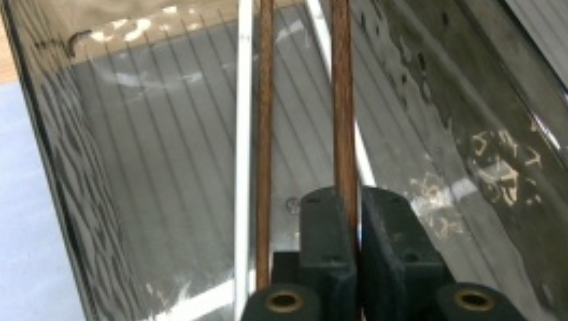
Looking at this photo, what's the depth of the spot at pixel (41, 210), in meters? 0.210 meters
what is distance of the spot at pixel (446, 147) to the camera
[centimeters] 22.2 centimeters
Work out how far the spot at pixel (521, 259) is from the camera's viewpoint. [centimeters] 19.8 centimeters
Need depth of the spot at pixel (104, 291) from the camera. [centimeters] 13.8 centimeters
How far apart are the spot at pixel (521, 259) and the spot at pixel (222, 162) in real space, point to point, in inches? 5.6 inches
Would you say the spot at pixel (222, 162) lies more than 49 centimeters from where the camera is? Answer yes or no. no
